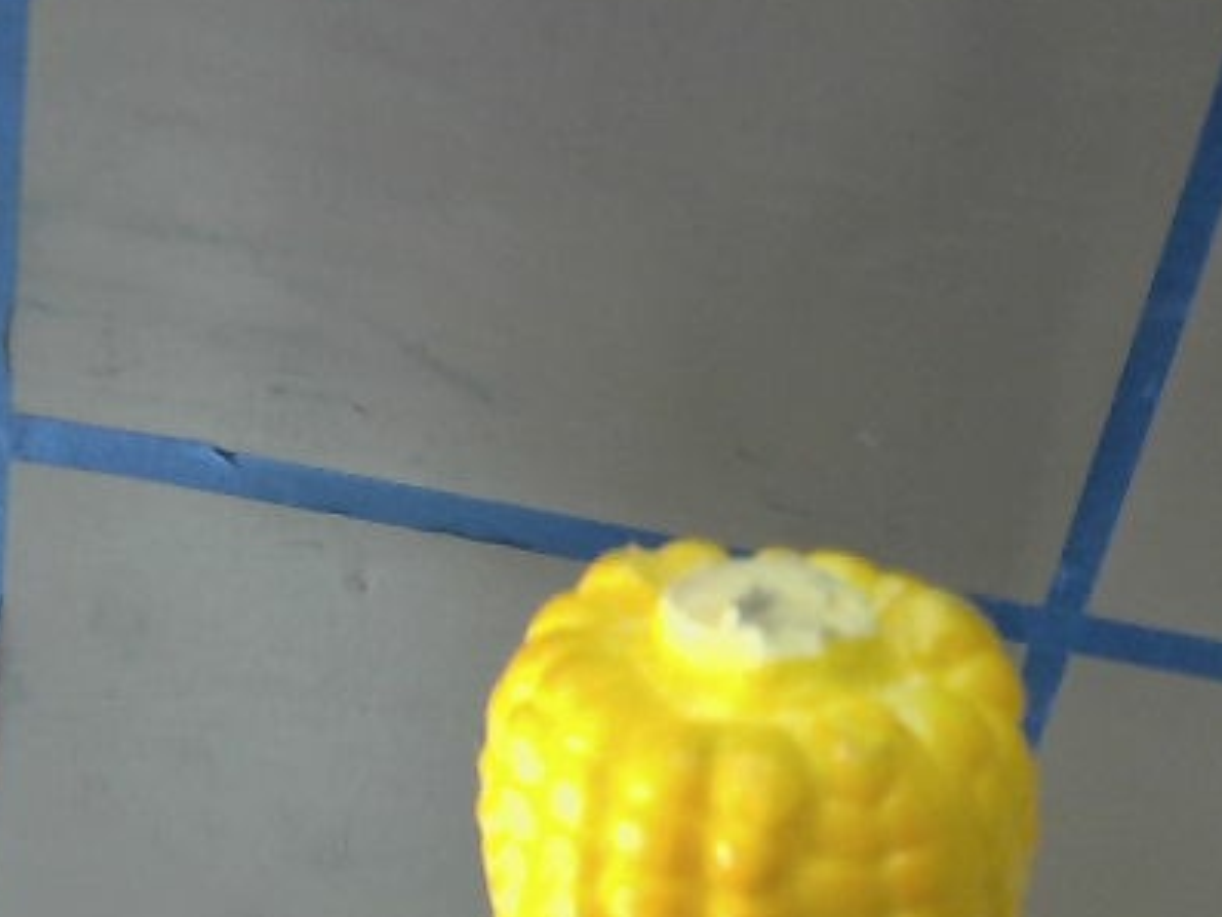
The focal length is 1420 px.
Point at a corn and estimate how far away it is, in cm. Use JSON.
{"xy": [758, 804], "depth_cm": 10.7}
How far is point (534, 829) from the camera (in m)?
0.116
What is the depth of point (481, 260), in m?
0.294
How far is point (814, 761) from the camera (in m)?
0.109
